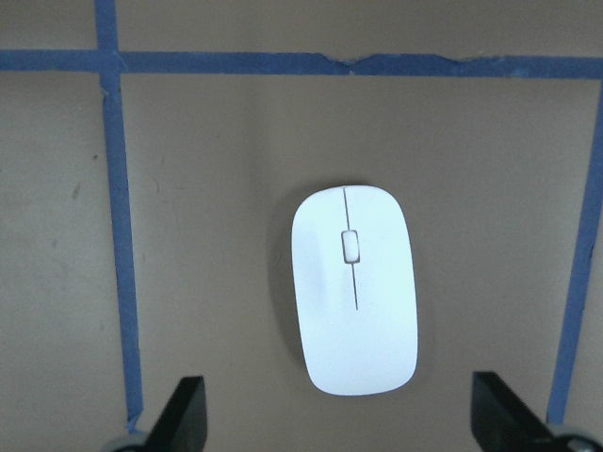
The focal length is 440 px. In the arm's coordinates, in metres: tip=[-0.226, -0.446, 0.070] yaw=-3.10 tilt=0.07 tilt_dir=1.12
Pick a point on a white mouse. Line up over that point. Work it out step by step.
White mouse: at (353, 301)
Where the gripper would land: (331, 324)
Error right in the image ≈ 0.011 m
Error up in the image ≈ 0.013 m
Image right, in the arm's axes = (cos(yaw), sin(yaw)) = (cos(-3.10), sin(-3.10)) = (-0.999, -0.042)
Image up, in the arm's axes = (-sin(yaw), cos(yaw)) = (0.042, -0.999)
Move = error right × image right + error up × image up = 0.011 × (-0.999, -0.042) + 0.013 × (0.042, -0.999) = (-0.010, -0.013) m
Goal = tip + move = (-0.226, -0.446) + (-0.010, -0.013) = (-0.236, -0.459) m
Length of the move = √((-0.010)² + (-0.013)²) = 0.016 m
Lined up before the move (within 0.02 m)? 0.016 < 0.02, so yes
